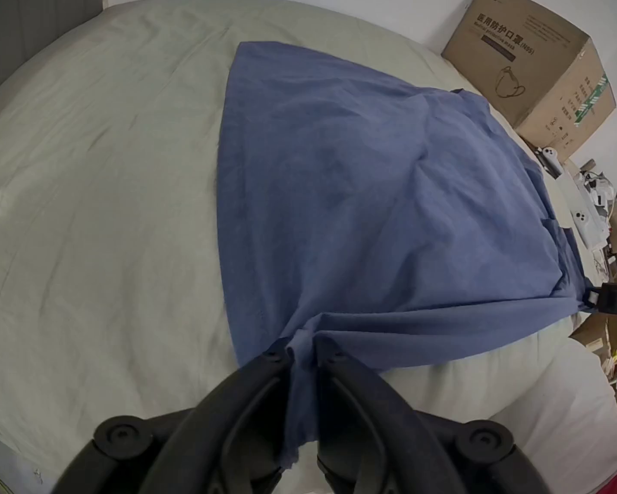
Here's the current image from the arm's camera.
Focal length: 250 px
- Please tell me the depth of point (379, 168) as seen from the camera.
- It's about 7.7 in away.
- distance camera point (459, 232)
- 7.7 in or so.
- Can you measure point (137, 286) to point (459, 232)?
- Looks like 9.8 in.
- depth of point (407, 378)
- Close to 5.5 in.
